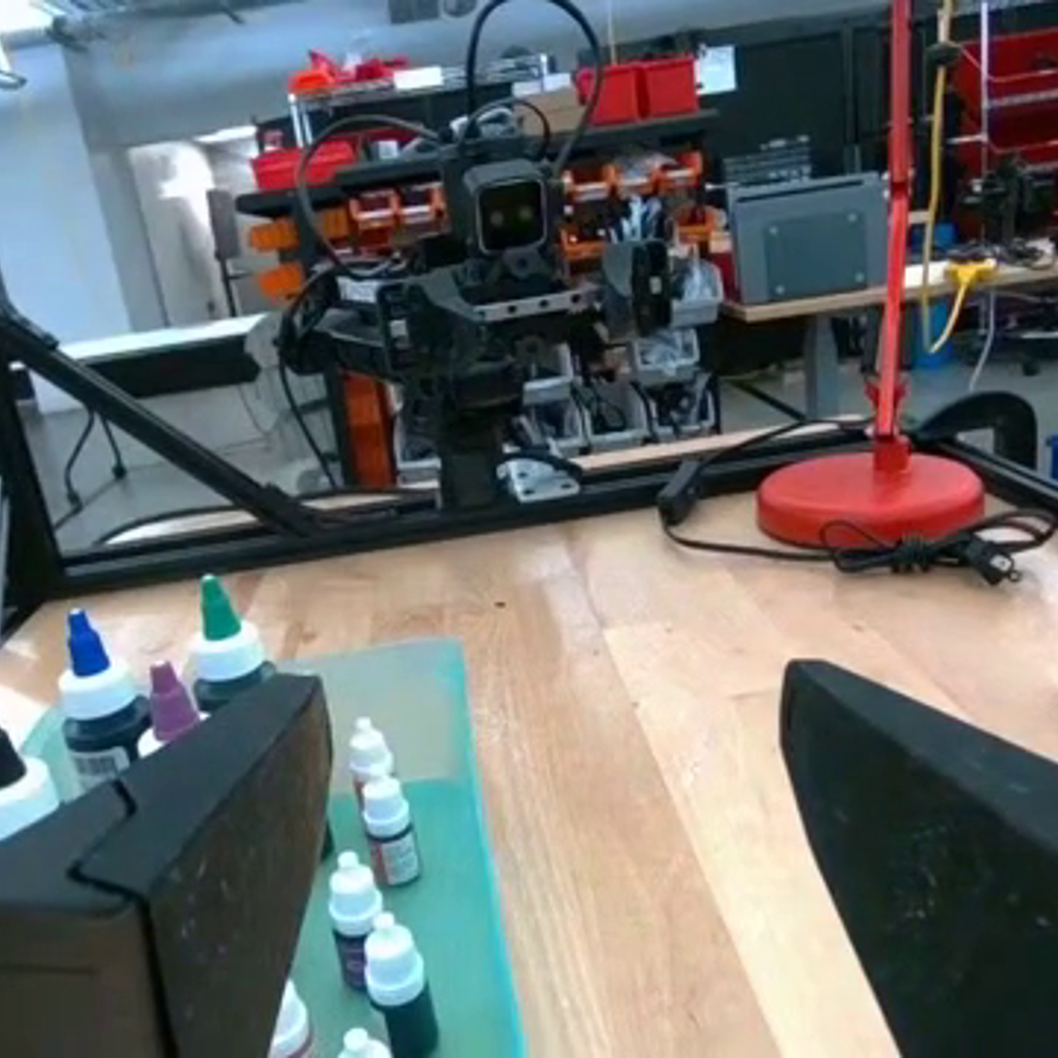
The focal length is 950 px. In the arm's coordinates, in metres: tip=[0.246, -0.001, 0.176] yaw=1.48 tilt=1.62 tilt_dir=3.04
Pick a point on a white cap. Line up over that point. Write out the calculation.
White cap: pixel (395, 965)
Going straight down, the gripper lands: below the image
Error right in the image ~ -0.058 m
Error up in the image ~ 0.132 m
Image right, in the arm's axes = (cos(yaw), sin(yaw)) = (cos(1.48), sin(1.48)) = (0.091, 0.996)
Image up, in the arm's axes = (-sin(yaw), cos(yaw)) = (-0.996, 0.091)
Move = error right * image right + error up * image up = -0.058 * (0.091, 0.996) + 0.132 * (-0.996, 0.091) = (-0.137, -0.046) m
New position = tip + move = (0.246, -0.001) + (-0.137, -0.046) = (0.109, -0.047) m
Length of the move = sqrt((-0.137)**2 + (-0.046)**2) = 0.145 m
Lined up before moving (within 0.02 m)? 0.145 >= 0.02, so no
